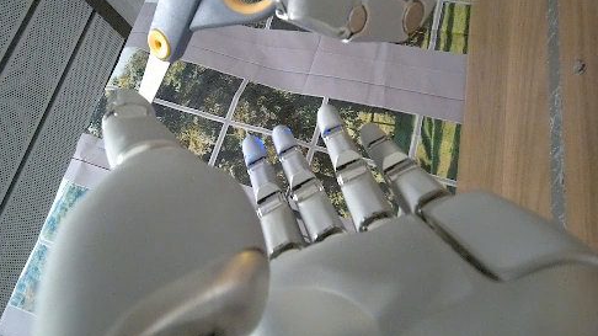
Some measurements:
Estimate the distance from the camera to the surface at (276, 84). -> Maybe 65.1 cm.
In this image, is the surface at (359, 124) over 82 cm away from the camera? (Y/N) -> N.
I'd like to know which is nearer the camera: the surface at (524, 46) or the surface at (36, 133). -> The surface at (524, 46), by the look of it.
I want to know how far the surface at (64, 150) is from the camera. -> Close to 128.1 cm.
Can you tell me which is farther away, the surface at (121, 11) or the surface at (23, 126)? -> Probably the surface at (121, 11).
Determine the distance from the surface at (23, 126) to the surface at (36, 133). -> Looks like 5.0 cm.
